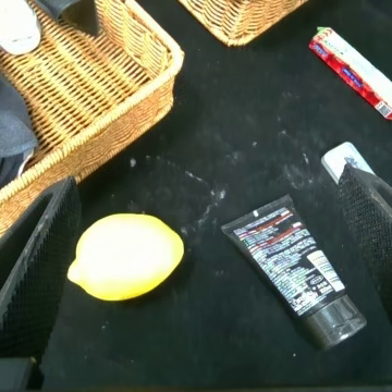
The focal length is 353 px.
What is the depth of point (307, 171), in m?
0.360
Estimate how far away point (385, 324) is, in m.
0.317
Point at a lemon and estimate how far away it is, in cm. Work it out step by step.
Pixel: (126, 255)
Edges: (95, 296), (154, 217)
Apparent size = √((154 − 95)² + (296 − 217)²) = 99 px
True size ≈ 7.3 cm
Depth = focal length × true size ÷ apparent size = 353 × 7.3 ÷ 99 = 26.0 cm
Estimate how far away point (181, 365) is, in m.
0.284
